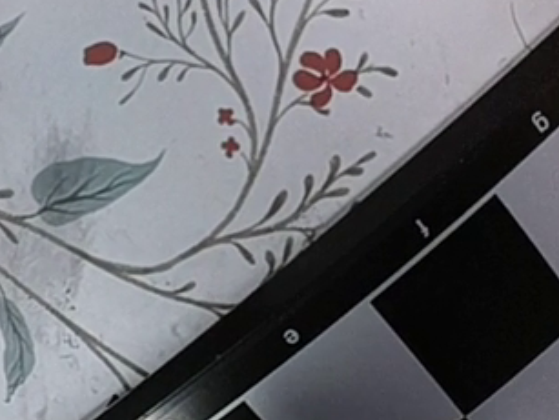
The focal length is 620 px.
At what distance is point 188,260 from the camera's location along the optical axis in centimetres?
13.5

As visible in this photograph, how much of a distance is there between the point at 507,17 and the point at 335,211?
58mm

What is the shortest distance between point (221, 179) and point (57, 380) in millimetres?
63

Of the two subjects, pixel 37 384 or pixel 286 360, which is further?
pixel 37 384

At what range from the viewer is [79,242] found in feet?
0.446

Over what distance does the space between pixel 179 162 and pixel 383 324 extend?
0.181 ft

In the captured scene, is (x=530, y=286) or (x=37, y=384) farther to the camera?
(x=37, y=384)

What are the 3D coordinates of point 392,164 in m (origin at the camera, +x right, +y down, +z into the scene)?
(0.024, -0.010, 0.131)

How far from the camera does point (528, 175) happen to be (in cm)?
11.3

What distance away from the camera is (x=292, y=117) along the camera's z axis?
5.17 inches

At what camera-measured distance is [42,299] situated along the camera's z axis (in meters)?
0.137

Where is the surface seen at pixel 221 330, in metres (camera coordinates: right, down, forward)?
(-0.011, 0.023, 0.120)

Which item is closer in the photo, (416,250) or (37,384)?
(416,250)

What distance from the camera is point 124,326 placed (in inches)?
5.38

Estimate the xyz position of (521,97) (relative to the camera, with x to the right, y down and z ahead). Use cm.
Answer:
(4.7, -2.1, 11.2)

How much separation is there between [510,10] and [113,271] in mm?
106

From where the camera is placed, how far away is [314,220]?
133 mm

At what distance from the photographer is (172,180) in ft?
0.438

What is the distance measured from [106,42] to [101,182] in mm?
32

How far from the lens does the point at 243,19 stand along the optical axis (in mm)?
130

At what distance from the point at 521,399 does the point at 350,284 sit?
0.043 metres
